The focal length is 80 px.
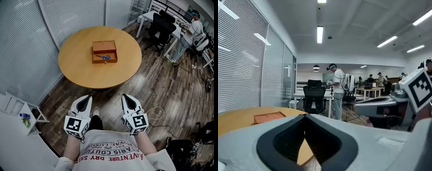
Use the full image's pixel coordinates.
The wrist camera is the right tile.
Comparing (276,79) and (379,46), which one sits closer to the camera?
(276,79)

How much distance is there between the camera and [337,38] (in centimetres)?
433.8

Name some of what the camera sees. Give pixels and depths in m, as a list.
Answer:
- box (269, 116): 0.590 m

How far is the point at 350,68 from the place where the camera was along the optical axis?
231.66 inches

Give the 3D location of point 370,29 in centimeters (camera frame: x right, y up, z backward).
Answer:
(249.3, 275.1, -362.3)

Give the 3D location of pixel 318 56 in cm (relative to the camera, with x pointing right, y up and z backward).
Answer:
(-33.6, 167.0, -465.8)

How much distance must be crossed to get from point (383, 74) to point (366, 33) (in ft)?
11.935

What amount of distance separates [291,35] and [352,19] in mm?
2755

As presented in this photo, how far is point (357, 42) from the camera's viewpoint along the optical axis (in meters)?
4.876

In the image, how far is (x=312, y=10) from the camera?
2.194 meters

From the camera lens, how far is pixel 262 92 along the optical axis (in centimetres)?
132.4

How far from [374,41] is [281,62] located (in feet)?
18.517

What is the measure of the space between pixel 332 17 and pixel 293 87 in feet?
12.460

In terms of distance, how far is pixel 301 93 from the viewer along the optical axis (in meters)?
2.447

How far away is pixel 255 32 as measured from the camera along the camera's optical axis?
0.931 meters

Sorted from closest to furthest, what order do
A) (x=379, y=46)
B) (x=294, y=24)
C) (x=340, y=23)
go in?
1. (x=294, y=24)
2. (x=340, y=23)
3. (x=379, y=46)

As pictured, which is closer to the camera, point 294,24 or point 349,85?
point 349,85

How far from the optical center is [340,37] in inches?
169.92
